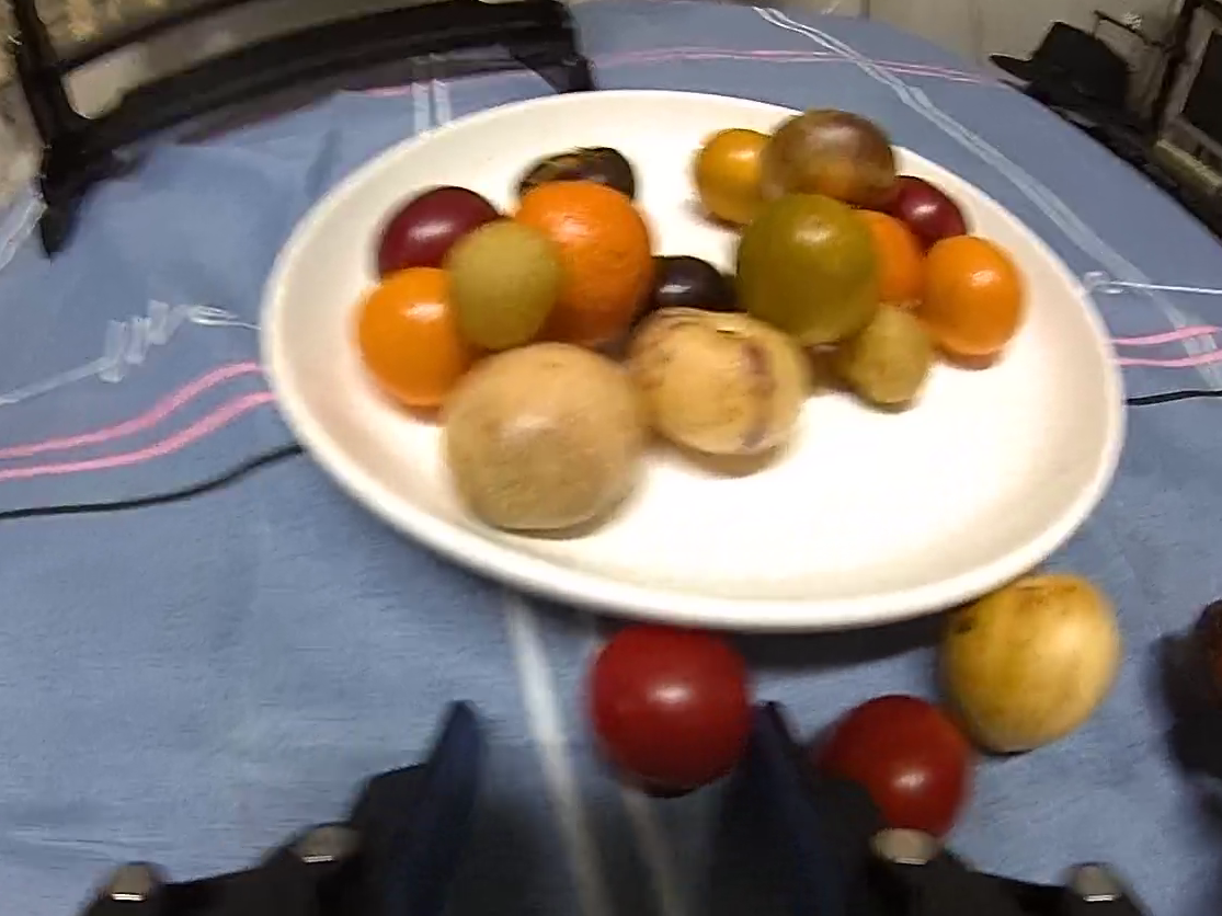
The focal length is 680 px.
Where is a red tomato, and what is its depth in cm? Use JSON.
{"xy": [667, 705], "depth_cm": 10.6}
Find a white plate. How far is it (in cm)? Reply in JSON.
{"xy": [887, 496], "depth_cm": 16.0}
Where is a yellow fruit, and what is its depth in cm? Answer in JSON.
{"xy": [1029, 660], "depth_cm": 10.7}
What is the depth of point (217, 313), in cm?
19.0
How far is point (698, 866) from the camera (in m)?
0.12
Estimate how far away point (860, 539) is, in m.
0.15
